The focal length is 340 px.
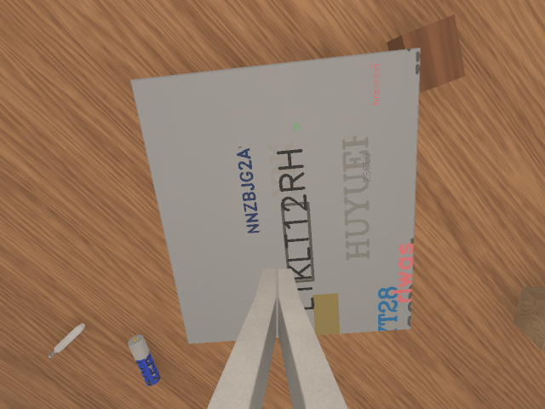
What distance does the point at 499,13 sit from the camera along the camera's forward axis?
0.753 ft

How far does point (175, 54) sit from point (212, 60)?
2.7 cm

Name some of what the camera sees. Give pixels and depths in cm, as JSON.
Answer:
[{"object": "plug", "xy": [67, 339], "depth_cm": 31.8}, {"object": "block", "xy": [434, 52], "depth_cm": 21.1}, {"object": "battery", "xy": [144, 360], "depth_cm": 31.6}, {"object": "box", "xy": [288, 187], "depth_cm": 20.2}]

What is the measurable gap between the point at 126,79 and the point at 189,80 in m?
0.094

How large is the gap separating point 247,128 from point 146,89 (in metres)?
0.059

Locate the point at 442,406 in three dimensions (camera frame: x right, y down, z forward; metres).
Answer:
(0.173, 0.206, 0.342)

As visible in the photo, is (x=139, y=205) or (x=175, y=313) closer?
(x=139, y=205)

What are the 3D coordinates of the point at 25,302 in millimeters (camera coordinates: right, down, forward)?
(-231, 92, 314)

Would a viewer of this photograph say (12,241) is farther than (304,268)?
Yes

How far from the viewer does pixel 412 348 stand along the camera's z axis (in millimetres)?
320

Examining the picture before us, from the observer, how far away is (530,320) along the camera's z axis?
28.5 cm

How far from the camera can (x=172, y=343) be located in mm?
325

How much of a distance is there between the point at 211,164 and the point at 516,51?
0.228 m

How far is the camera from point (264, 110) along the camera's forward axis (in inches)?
7.41

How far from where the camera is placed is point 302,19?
234mm

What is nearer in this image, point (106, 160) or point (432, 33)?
point (432, 33)

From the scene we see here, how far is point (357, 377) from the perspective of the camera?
0.333 m

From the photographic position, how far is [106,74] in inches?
9.77
